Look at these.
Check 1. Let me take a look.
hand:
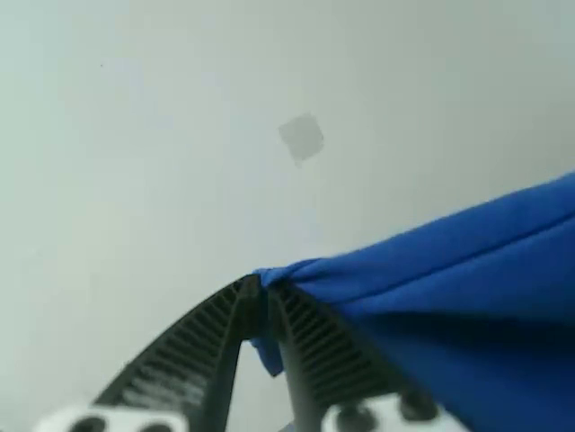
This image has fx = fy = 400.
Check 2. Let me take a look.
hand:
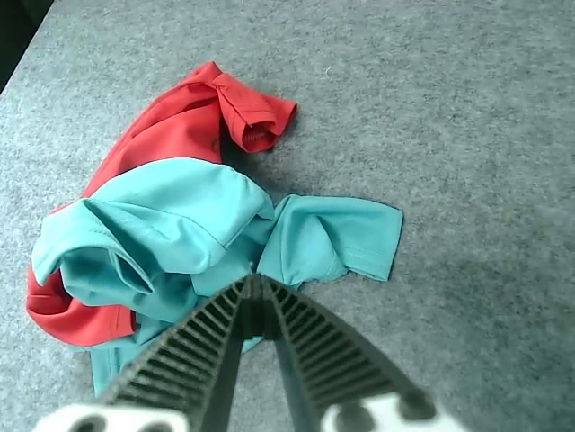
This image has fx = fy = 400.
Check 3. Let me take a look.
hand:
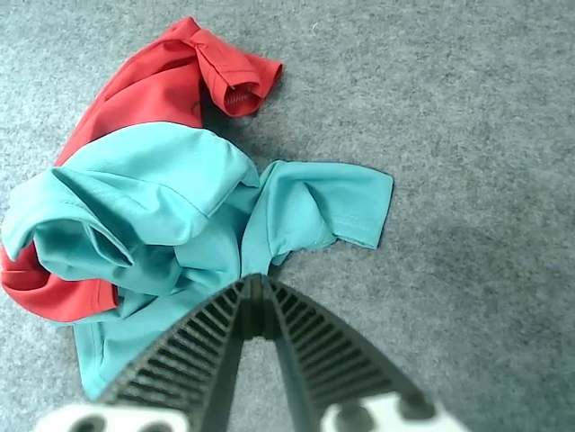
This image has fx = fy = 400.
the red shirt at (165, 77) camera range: 0.280 m.
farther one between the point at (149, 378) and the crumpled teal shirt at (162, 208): The crumpled teal shirt at (162, 208).
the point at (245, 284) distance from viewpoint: 0.127 m.
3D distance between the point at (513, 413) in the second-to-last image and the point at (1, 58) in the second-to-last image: 0.666 m.
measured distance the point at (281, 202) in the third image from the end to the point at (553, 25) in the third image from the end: 0.514 m.
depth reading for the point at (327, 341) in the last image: 0.098 m.
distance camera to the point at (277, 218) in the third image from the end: 0.618 m.
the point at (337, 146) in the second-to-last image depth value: 0.344 m.
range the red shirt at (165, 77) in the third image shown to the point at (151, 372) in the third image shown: 0.237 m.
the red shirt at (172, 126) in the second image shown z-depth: 0.293 m.
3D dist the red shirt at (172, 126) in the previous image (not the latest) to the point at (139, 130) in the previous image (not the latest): 0.029 m.
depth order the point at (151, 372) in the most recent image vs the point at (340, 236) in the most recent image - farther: The point at (340, 236) in the most recent image.
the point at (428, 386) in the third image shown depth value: 0.255 m.
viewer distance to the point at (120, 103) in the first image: 0.585 m.
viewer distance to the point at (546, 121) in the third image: 0.290 m.
